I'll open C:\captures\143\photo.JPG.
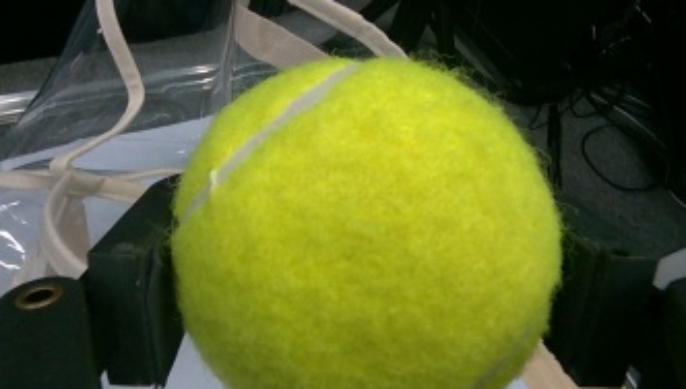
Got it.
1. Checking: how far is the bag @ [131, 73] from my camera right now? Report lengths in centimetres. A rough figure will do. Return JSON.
{"estimate_cm": 23}
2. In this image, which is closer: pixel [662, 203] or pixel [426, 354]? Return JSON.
{"estimate": "pixel [426, 354]"}
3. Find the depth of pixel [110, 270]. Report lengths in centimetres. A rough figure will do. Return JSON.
{"estimate_cm": 7}
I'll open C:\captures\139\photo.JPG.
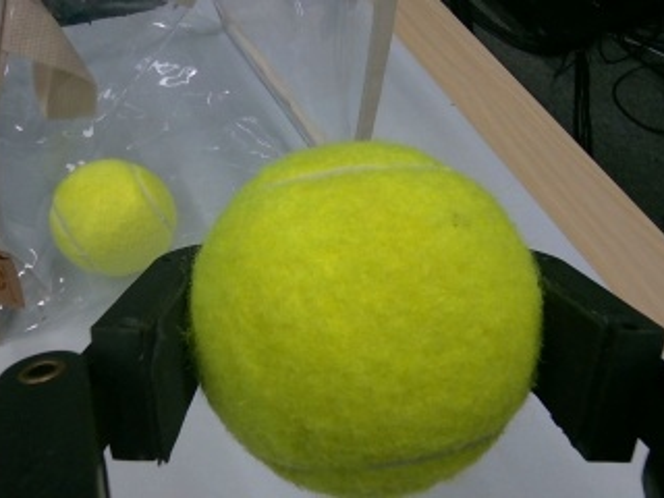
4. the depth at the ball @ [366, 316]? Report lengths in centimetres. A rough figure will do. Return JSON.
{"estimate_cm": 7}
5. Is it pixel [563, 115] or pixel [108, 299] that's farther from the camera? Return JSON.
{"estimate": "pixel [563, 115]"}
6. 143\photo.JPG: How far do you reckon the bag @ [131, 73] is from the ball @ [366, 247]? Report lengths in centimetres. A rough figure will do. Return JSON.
{"estimate_cm": 22}
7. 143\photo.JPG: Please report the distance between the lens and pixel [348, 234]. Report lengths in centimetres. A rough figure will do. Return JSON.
{"estimate_cm": 6}
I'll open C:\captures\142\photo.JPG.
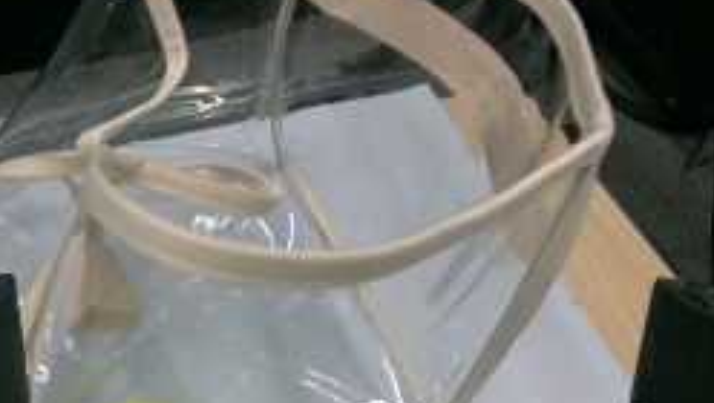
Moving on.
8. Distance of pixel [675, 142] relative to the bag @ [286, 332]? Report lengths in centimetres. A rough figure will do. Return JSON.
{"estimate_cm": 142}
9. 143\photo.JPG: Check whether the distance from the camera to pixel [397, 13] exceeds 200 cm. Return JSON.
{"estimate": false}
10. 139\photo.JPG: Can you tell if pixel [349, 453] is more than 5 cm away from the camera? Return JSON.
{"estimate": true}
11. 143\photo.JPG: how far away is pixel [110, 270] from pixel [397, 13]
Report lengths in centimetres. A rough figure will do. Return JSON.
{"estimate_cm": 147}
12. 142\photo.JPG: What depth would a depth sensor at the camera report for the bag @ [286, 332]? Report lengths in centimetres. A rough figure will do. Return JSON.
{"estimate_cm": 35}
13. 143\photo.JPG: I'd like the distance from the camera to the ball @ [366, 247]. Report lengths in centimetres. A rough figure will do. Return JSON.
{"estimate_cm": 6}
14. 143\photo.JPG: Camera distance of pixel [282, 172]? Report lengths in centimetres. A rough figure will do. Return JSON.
{"estimate_cm": 6}
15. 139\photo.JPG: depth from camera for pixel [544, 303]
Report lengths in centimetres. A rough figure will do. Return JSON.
{"estimate_cm": 9}
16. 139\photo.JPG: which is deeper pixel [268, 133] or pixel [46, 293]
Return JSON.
{"estimate": "pixel [268, 133]"}
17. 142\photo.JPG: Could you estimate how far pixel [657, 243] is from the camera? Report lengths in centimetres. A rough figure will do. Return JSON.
{"estimate_cm": 133}
